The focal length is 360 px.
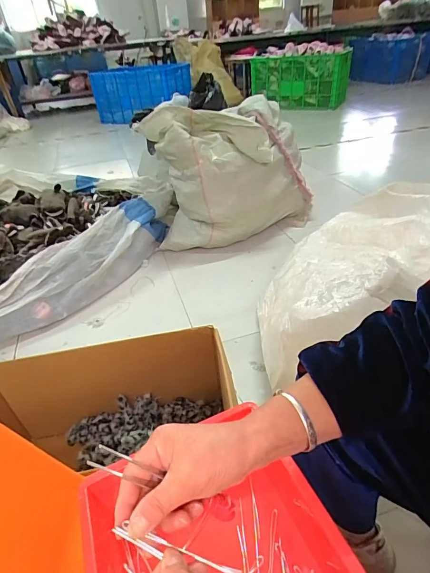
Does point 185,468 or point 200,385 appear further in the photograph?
point 200,385

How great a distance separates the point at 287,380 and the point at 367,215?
2.059 ft

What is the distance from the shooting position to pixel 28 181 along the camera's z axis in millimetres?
1825

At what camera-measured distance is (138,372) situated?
2.885ft

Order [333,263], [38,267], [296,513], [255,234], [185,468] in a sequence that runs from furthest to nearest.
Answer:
1. [255,234]
2. [38,267]
3. [333,263]
4. [296,513]
5. [185,468]

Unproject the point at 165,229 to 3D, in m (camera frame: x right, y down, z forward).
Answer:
(-0.239, -0.273, 1.719)

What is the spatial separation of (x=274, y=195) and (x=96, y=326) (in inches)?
37.01

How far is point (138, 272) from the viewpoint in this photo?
151.6cm

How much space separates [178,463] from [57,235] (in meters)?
1.195

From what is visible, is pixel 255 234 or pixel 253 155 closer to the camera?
pixel 253 155

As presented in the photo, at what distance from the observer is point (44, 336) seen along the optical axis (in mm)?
1239

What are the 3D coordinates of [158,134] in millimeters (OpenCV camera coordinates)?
(-221, -595, 1399)

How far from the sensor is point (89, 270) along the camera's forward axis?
1.339 m

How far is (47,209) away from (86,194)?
0.207 metres

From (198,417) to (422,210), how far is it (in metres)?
0.853

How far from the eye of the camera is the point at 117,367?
85.5 cm

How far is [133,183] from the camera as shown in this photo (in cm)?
181.1

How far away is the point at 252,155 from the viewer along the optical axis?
1.410 meters

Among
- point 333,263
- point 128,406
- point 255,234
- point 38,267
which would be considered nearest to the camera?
point 128,406

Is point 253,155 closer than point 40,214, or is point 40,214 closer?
point 253,155

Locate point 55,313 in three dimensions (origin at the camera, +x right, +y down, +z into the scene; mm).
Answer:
(-571, 98, 1282)

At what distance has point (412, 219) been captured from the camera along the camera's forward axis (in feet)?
3.228

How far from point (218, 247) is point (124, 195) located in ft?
1.905
